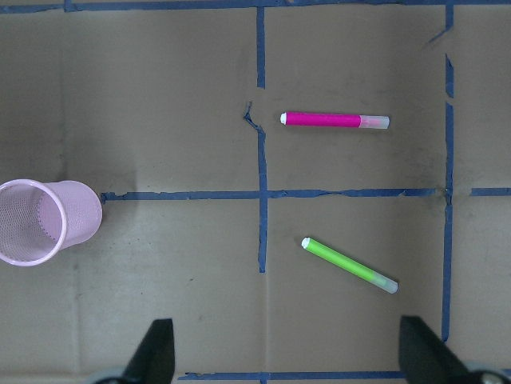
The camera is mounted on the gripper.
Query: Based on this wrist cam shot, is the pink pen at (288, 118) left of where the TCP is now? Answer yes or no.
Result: no
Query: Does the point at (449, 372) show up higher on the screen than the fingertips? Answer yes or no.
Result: No.
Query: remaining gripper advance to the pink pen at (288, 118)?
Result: The pink pen at (288, 118) lies ahead of the gripper tips, along the gripper axis, by 0.311 m.
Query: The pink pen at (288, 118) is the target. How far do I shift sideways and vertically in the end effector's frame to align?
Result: The sideways and vertical offset from the gripper's axis to the pink pen at (288, 118) is 0.026 m right and 0.122 m up.
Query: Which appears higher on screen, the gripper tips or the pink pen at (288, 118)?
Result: In the picture, the pink pen at (288, 118) appears higher than the gripper tips.
